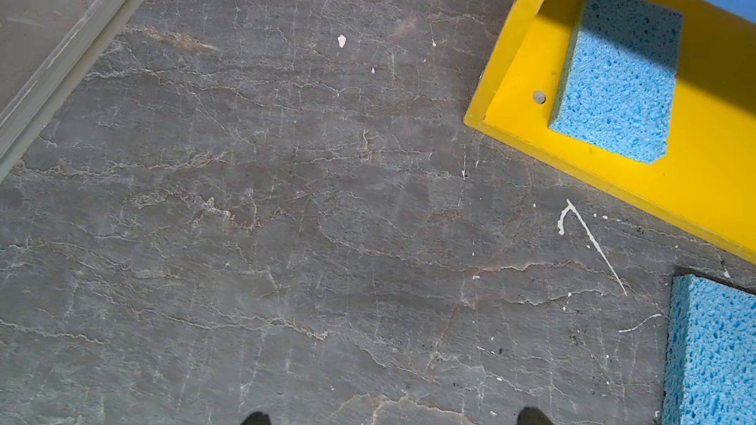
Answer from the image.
If the photo is cropped starting at the lower edge, would the white scratch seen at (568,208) be removed before the blue sponge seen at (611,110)? yes
Which way should the blue sponge slide to get farther from the centre of the photo, left or right? right
